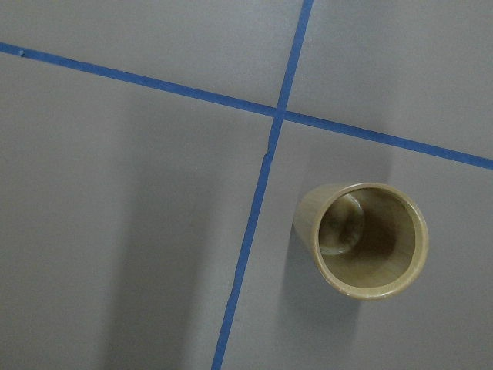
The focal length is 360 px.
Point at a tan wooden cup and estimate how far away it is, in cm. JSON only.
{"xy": [370, 240], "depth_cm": 35.7}
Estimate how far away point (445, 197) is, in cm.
37.6
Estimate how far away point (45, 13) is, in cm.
38.2
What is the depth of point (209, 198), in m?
0.38
